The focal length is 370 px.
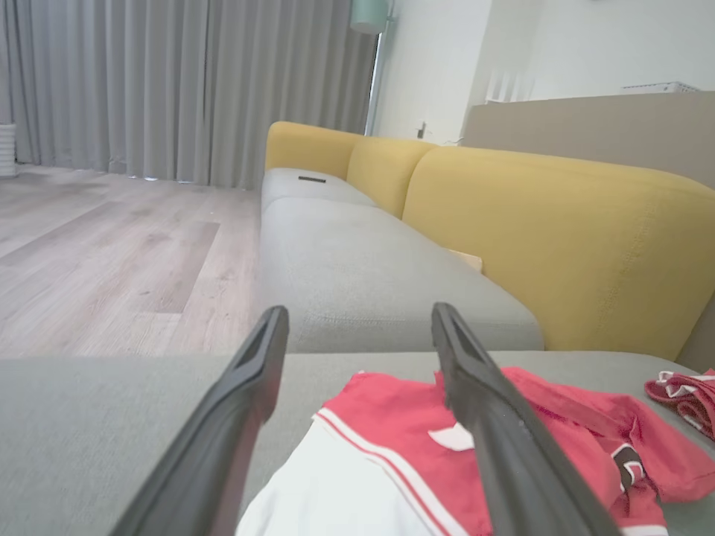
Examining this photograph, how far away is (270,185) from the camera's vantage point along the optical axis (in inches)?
78.65

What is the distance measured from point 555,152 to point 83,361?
1.423 meters

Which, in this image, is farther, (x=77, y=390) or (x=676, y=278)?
(x=676, y=278)

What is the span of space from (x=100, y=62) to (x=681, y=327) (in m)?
4.022

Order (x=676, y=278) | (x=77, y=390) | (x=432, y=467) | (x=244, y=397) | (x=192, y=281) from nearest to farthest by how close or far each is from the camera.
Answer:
(x=244, y=397) < (x=432, y=467) < (x=77, y=390) < (x=676, y=278) < (x=192, y=281)

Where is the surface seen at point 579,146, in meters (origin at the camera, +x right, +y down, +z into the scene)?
(0.716, -0.394, 1.177)

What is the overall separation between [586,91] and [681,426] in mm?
1531

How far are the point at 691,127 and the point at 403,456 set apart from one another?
3.527ft

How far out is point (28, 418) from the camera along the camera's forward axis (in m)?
0.285

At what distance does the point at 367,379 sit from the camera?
359mm

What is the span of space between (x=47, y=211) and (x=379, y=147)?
1879mm

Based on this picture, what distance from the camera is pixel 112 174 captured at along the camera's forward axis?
10.565 ft

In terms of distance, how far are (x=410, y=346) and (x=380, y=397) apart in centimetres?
33.5

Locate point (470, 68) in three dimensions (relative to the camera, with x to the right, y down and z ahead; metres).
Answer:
(0.565, -0.997, 1.844)

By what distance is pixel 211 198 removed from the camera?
294.4 cm

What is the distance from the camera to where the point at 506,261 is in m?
0.985

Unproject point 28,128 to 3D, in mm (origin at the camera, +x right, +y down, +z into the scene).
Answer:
(-2744, -1171, 2972)

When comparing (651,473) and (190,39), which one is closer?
(651,473)

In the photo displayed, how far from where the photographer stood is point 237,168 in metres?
3.518

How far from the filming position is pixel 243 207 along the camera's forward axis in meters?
2.822

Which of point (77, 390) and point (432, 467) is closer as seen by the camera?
point (432, 467)

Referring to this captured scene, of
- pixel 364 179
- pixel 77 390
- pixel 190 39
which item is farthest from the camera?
pixel 190 39

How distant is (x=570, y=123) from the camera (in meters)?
1.224
